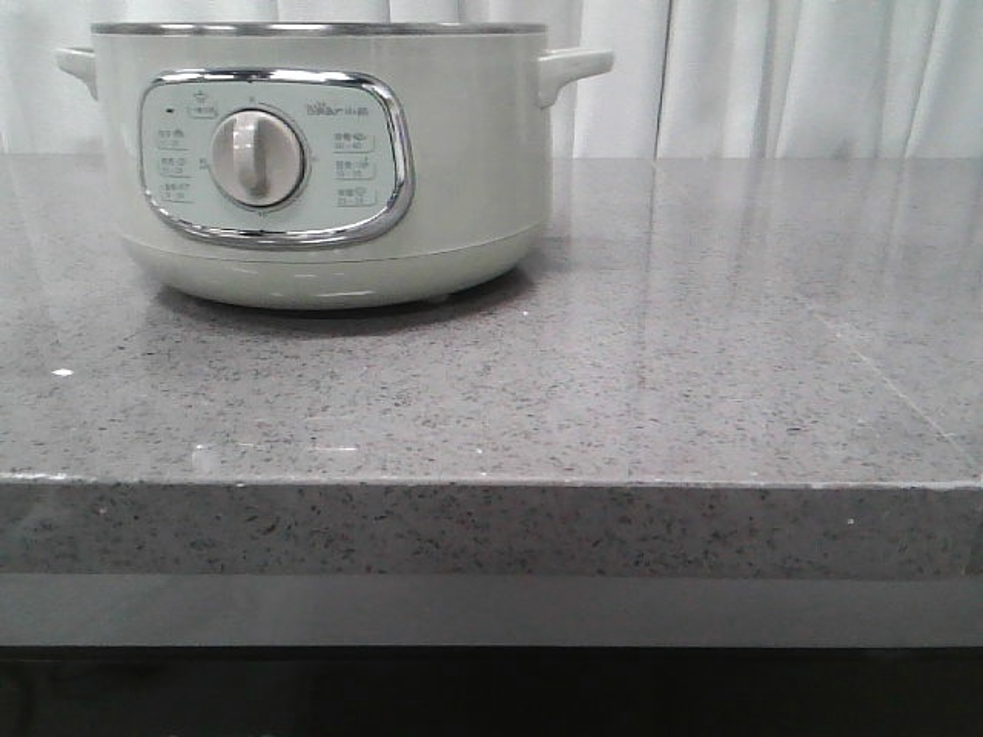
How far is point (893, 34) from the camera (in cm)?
81.7
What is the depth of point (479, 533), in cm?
25.9
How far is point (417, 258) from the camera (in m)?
0.353
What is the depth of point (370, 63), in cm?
31.8
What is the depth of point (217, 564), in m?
0.265
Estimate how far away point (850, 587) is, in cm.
29.2
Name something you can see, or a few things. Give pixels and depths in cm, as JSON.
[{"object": "white curtain", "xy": [685, 80], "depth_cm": 80.0}]
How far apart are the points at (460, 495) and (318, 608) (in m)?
0.089
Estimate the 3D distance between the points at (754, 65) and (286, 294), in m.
0.665
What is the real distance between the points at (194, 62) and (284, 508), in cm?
19.6
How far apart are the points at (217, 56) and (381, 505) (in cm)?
20.2
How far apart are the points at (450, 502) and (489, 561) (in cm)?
2.7
